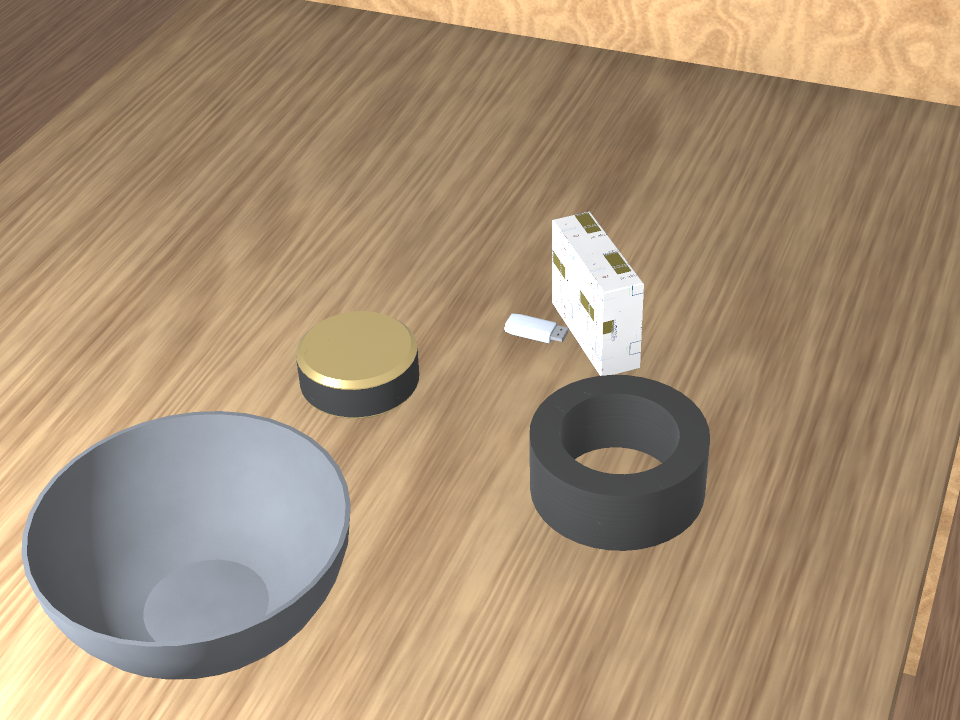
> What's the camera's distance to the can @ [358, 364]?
41.4 inches
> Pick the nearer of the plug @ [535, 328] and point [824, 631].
point [824, 631]
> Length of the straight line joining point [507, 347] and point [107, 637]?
15.9 inches
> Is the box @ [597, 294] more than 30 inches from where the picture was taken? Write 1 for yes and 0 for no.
1
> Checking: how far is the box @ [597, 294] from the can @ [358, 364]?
6.7 inches
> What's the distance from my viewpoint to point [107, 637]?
32.0 inches
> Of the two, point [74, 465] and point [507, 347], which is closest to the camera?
point [74, 465]
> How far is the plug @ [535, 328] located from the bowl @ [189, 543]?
12.0 inches
